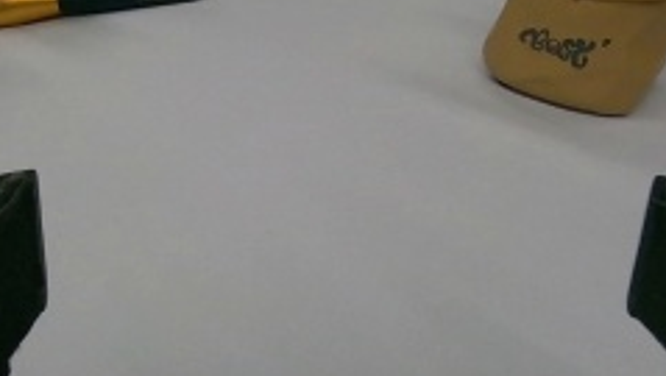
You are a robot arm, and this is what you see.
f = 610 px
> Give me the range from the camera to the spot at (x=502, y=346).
approx. 19.8 cm
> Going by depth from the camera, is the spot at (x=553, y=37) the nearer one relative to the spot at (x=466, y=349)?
no
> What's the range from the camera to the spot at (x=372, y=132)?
approx. 28.7 cm
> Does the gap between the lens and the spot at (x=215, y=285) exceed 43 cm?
no
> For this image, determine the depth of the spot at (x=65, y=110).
approx. 31.0 cm
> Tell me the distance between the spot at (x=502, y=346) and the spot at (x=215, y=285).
approx. 9.8 cm
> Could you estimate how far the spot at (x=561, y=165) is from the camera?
approx. 26.5 cm
